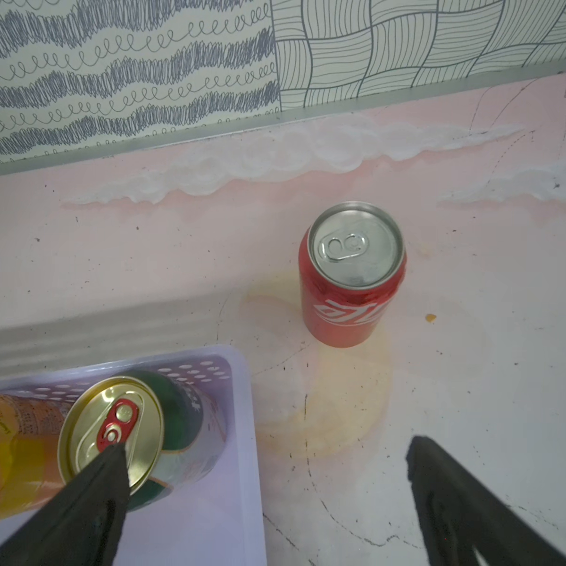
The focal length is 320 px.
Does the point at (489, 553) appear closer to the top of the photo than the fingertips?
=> No.
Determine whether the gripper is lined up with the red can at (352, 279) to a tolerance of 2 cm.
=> No.
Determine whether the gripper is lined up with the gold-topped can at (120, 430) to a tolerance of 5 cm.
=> No.
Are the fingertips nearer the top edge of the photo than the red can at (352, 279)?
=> No.
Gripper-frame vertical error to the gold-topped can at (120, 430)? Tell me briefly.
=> The gripper should go 4.6 cm down.
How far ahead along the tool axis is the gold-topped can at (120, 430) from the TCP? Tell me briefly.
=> Looks like 4.6 cm.
